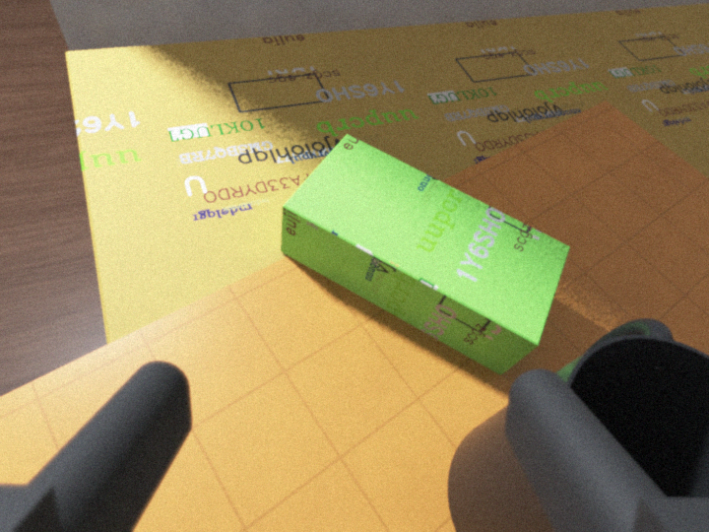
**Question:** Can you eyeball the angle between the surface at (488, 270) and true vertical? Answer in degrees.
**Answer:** 90°

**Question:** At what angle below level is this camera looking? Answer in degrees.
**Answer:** 56°

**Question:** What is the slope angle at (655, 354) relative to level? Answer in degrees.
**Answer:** 90°

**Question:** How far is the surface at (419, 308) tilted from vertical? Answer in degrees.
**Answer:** 0°

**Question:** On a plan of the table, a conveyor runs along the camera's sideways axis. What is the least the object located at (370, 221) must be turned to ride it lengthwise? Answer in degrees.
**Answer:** 29°

